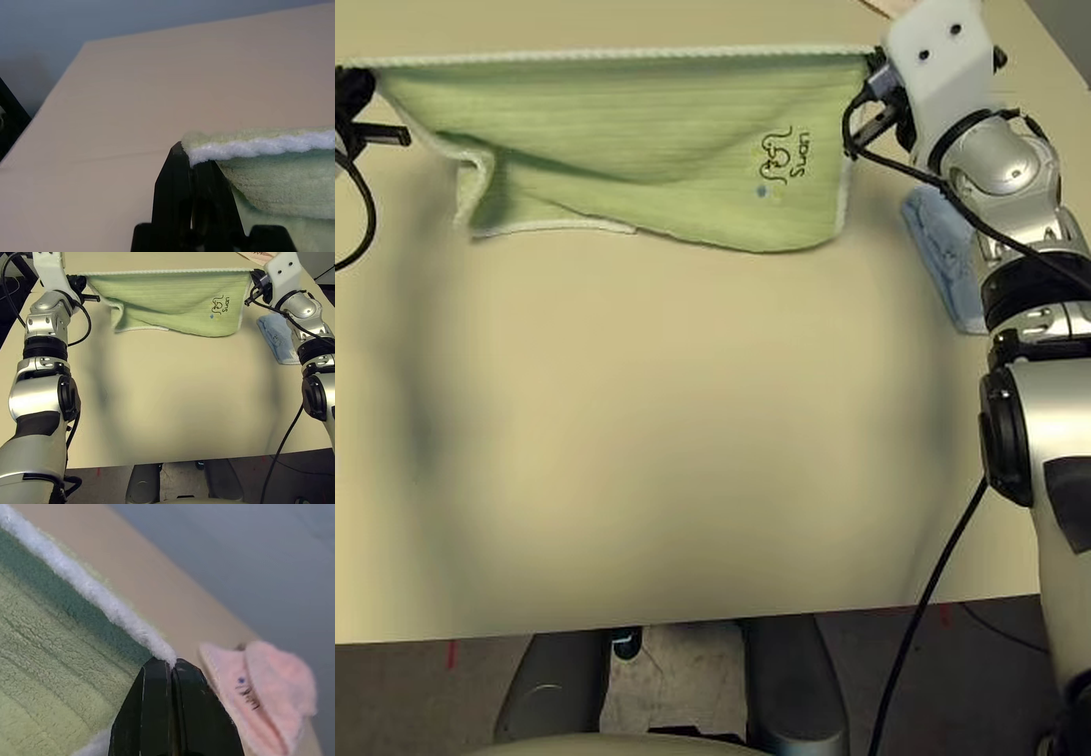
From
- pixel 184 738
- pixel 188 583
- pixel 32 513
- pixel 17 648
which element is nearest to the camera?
pixel 184 738

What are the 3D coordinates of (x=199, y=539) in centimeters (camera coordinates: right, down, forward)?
(8.0, -23.6, 92.7)

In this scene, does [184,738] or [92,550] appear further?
[92,550]

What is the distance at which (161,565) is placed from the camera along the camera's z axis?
80.5cm

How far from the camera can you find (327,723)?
1.208 metres

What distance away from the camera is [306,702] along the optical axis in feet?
2.077

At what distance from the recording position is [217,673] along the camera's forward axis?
1.922 feet

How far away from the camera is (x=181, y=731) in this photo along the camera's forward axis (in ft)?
0.274

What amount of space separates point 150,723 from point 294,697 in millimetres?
563

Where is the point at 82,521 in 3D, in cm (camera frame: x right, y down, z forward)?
(-16.6, -21.1, 66.3)

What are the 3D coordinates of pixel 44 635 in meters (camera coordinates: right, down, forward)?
(-0.052, 0.002, 0.142)

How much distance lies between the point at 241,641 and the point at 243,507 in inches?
12.77

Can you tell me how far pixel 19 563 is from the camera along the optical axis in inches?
5.55

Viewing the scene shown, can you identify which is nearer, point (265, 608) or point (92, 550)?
point (92, 550)

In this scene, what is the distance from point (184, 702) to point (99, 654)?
0.058 meters

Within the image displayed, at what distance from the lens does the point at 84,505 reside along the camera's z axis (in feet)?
2.432

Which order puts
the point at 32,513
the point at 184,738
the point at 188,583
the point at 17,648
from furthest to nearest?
the point at 188,583 > the point at 32,513 > the point at 17,648 > the point at 184,738

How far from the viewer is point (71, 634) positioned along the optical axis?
14.3 centimetres

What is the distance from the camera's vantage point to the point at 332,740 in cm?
124.4

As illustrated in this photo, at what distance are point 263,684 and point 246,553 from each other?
17.53 inches

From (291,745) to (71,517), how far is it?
540mm

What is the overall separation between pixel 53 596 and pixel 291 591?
89.7cm

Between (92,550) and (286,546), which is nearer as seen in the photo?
(92,550)
